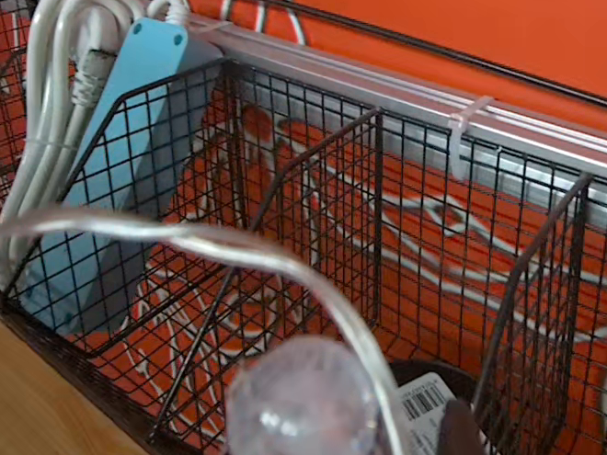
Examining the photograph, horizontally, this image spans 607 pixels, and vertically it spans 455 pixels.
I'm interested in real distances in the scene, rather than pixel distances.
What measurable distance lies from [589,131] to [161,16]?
269 millimetres

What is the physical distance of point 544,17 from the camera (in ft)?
0.865

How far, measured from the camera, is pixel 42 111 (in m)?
0.390

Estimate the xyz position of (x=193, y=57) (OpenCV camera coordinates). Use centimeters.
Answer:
(-6.0, -9.1, 35.2)

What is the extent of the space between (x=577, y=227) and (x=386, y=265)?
0.168 meters

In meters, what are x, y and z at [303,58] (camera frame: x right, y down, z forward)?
(0.001, -0.094, 0.362)

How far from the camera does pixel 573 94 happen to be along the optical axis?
0.879 ft

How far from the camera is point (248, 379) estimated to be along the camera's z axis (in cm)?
8.0

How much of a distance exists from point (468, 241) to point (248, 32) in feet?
0.605

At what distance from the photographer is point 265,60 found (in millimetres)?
360

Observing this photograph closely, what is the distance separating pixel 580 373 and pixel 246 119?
0.259m

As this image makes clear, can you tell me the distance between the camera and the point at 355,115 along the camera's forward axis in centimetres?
32.7

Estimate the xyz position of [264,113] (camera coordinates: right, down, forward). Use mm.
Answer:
(-25, -74, 425)

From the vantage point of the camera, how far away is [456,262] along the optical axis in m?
0.369

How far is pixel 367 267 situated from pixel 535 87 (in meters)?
0.175

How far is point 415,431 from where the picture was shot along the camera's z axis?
290 millimetres

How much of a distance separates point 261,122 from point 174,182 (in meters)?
0.083

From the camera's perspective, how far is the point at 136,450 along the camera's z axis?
0.671 metres
